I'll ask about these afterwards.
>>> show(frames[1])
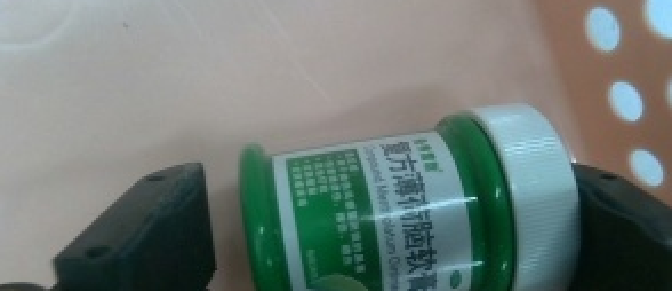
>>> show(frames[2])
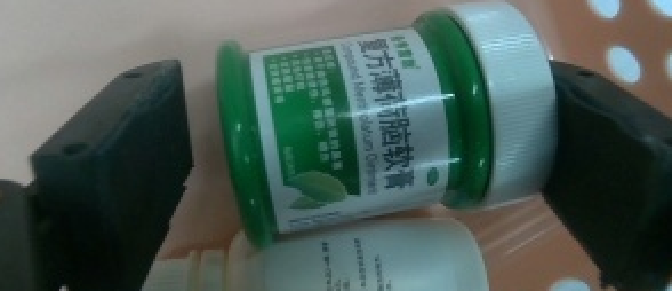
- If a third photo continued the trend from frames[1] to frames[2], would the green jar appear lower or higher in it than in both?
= higher
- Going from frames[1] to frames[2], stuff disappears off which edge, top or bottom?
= top
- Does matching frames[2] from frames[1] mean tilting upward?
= no
